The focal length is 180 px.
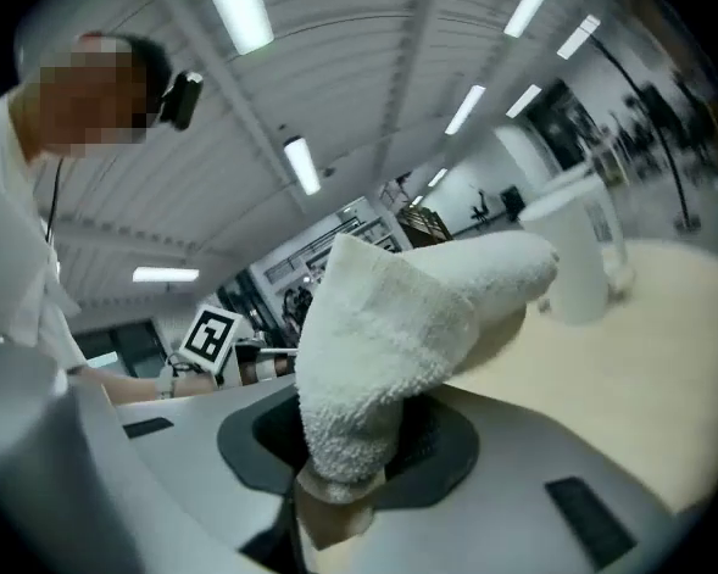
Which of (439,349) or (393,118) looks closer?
(439,349)

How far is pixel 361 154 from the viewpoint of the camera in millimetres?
2670

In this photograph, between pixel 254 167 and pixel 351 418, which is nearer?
pixel 351 418

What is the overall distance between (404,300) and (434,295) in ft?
0.041

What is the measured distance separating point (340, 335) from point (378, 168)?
411.9 cm

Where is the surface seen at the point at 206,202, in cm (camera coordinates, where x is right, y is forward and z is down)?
(-193.0, 178.9, -106.1)

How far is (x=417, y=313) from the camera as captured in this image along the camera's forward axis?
72 millimetres

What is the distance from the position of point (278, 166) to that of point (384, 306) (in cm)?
259.9

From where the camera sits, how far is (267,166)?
1931 millimetres

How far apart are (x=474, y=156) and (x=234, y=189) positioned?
212.56 inches

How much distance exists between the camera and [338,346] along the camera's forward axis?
7.5 cm

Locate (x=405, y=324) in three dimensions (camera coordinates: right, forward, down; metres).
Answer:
(0.019, 0.073, 0.015)

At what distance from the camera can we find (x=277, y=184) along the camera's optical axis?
2.339 meters

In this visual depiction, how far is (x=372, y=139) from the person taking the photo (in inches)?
97.71

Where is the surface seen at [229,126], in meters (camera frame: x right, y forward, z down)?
(-1.211, 1.158, -1.521)

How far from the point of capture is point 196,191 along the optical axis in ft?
5.079

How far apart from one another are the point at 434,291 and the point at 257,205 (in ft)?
10.300

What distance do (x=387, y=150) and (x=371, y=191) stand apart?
1.090 m

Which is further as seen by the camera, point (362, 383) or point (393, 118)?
point (393, 118)

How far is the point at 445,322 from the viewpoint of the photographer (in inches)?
2.78

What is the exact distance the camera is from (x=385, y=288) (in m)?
0.075
